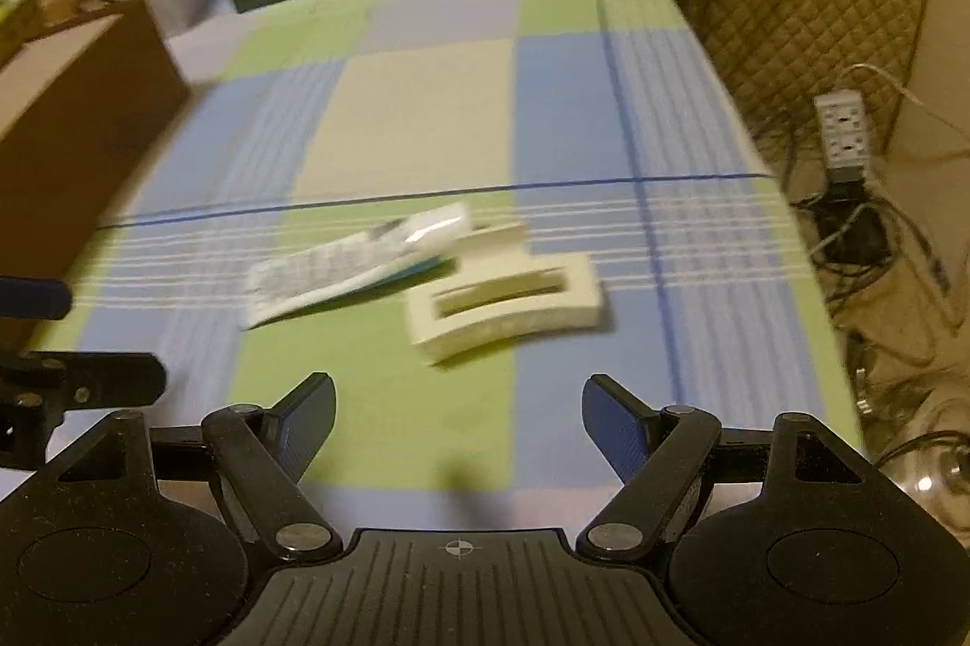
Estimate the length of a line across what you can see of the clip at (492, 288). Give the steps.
Real size ≈ 8.6 cm
Edges: (405, 308), (594, 266)
Apparent size = sqrt((594 - 405)^2 + (308 - 266)^2) = 194 px
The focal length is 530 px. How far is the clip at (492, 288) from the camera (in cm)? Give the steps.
Depth = focal length * real size / apparent size = 530 * 8.6 / 194 = 23.5 cm
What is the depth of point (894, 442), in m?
0.30
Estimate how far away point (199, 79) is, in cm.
45.6
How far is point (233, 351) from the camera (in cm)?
26.4
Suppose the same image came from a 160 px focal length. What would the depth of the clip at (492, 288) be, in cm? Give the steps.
Depth = focal length * real size / apparent size = 160 * 8.6 / 194 = 7.1 cm
